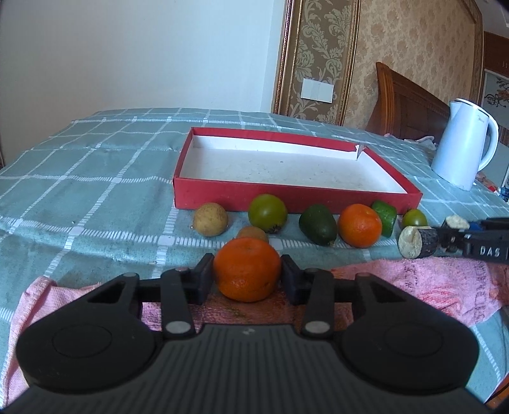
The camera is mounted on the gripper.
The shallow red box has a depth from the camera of 23 cm.
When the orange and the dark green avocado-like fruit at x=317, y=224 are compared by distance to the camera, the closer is the orange.
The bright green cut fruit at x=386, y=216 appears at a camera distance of 22 cm.
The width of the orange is 4 cm.
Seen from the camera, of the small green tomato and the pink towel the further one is the small green tomato.
